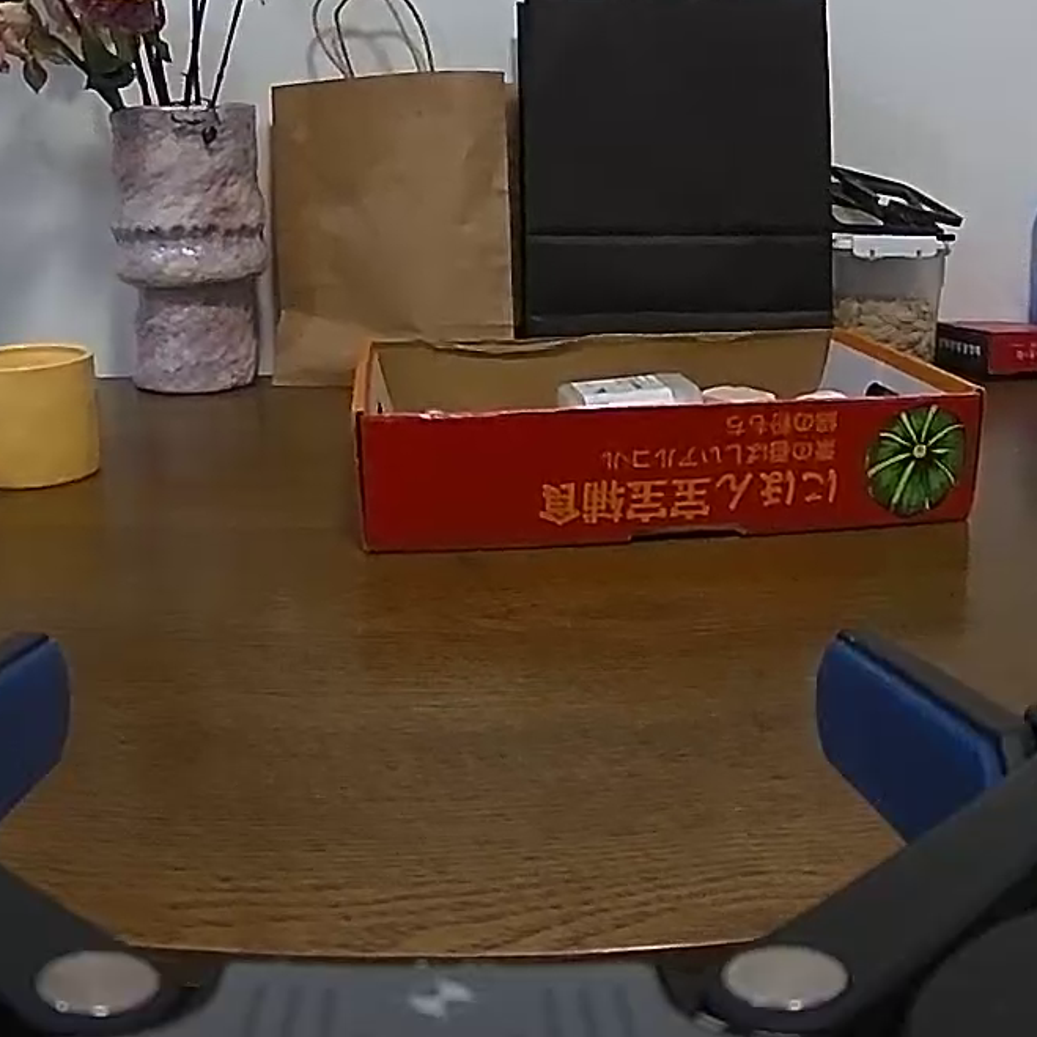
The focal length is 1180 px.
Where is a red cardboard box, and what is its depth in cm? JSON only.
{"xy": [472, 455], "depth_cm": 55.6}
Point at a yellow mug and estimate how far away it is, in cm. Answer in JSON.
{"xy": [10, 419], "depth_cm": 67.5}
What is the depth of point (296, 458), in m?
0.752
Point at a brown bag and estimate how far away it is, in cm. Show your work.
Position in the image: (386, 170)
Opposite edges: (271, 183), (507, 177)
Apparent span = sqrt((507 - 271)**2 + (183 - 177)**2) = 236 px
Actual span ~ 20.6 cm
Distance from the camera = focal length * actual span / apparent span = 1180 * 20.6 / 236 = 103.0 cm
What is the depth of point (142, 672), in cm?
44.3
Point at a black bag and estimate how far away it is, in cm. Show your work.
Position in the image: (674, 114)
Opposite edges: (518, 110), (828, 110)
Apparent span = 828 - 518 = 310 px
Actual span ~ 25.3 cm
Distance from the camera = focal length * actual span / apparent span = 1180 * 25.3 / 310 = 96.3 cm
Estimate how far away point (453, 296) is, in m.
0.968
